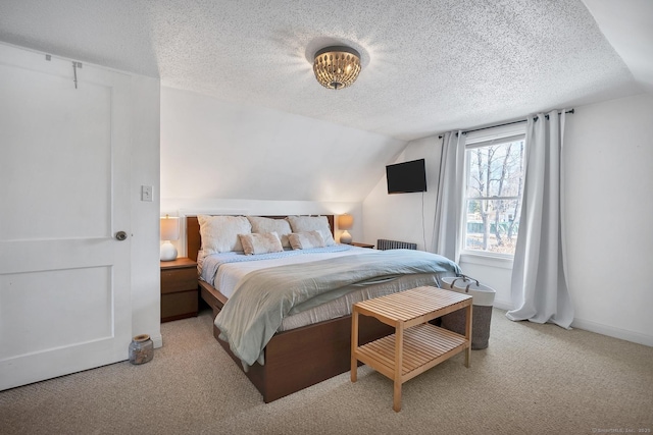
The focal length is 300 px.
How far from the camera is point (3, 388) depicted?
1.88 meters

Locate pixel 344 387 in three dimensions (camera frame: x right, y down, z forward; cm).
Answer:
(12, 111, 196)

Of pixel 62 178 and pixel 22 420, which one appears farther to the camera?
pixel 62 178

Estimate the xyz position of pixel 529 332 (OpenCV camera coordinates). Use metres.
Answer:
(1.97, 1.12, 2.93)

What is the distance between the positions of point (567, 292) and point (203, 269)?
380 cm

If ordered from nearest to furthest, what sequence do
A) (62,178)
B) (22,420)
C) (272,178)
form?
1. (22,420)
2. (62,178)
3. (272,178)

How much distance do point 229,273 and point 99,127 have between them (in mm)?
1471

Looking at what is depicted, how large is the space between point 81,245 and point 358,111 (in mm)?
2772

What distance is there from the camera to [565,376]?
215cm

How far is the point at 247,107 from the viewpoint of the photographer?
3.19 meters

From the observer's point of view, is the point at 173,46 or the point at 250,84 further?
the point at 250,84

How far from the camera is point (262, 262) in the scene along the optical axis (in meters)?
2.99

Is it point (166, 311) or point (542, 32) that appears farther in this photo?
point (166, 311)

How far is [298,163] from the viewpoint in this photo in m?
4.14

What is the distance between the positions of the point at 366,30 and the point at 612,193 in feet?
9.45

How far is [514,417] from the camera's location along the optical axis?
5.60 feet

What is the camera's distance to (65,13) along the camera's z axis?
65.0 inches

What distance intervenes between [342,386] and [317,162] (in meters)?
3.00

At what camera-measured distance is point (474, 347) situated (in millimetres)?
2535

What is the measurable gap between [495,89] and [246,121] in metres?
2.47

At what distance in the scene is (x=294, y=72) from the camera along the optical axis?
94.0 inches

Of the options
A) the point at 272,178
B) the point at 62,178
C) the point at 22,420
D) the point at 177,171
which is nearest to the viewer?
the point at 22,420

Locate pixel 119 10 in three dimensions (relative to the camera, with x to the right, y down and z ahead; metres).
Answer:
(-1.12, -1.12, 1.62)
